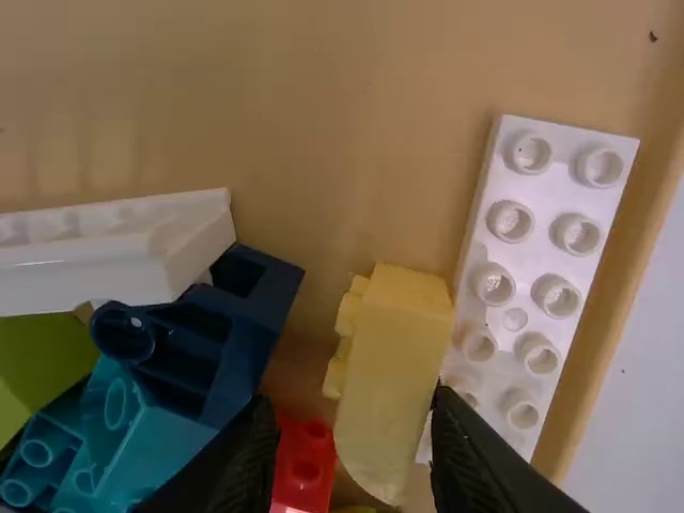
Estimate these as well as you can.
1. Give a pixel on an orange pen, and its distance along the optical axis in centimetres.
I can't answer that: there isn't an orange pen in the photo.
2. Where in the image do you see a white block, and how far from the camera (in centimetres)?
(538, 251), 10.4 cm
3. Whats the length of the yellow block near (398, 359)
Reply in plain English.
Approximately 5.3 cm.
